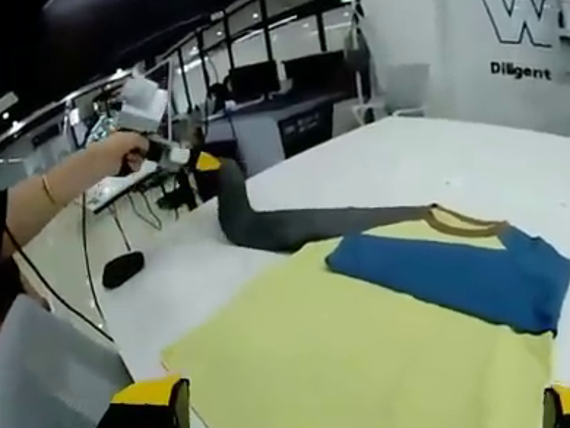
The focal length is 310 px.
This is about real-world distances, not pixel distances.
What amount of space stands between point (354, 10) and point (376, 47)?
395 millimetres

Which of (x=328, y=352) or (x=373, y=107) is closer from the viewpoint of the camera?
(x=328, y=352)

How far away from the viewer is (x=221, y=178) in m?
0.49

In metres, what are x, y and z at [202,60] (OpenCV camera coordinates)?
(-1.700, -2.870, 5.203)

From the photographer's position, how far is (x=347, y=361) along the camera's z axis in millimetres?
258

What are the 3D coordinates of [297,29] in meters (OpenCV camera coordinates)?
(0.020, -2.475, 3.638)

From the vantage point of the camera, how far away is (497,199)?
439mm

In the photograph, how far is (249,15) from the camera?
403.5cm

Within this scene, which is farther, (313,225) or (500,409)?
(313,225)

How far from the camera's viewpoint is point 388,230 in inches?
16.90

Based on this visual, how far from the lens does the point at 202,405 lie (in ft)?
0.83

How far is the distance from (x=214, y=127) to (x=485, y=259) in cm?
275.8

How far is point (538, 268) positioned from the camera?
0.882 feet

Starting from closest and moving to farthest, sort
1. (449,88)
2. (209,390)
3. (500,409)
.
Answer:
(500,409), (209,390), (449,88)

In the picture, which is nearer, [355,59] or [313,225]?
[313,225]

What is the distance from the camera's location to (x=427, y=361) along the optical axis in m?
0.23

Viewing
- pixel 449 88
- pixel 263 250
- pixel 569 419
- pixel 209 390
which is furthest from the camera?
pixel 449 88

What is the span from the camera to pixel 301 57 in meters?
3.50

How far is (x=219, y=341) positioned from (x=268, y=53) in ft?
14.95

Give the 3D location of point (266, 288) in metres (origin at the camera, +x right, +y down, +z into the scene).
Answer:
(-0.025, 0.094, 0.388)

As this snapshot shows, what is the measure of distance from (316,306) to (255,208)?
12.83 inches

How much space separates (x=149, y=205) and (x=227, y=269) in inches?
130.92

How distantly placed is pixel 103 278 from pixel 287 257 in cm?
36.5
